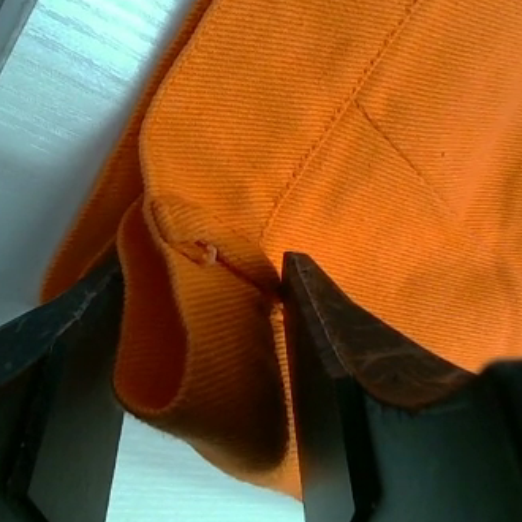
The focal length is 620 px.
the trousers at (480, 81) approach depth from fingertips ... 6 cm
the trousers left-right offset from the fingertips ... right 8 cm
